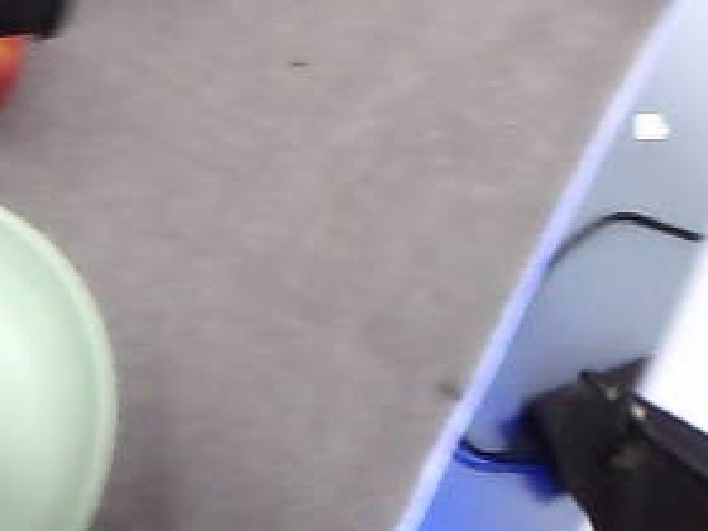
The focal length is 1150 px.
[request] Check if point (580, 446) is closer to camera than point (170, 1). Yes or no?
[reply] yes
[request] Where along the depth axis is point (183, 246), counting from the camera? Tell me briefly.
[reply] It's 45.2 centimetres away.
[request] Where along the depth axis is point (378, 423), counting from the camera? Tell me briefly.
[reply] The camera is 42.4 centimetres from point (378, 423).
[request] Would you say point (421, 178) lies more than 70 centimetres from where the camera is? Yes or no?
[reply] no
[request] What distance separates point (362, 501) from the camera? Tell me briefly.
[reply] The camera is 40.9 centimetres from point (362, 501).
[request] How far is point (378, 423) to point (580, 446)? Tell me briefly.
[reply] About 29.2 centimetres apart.
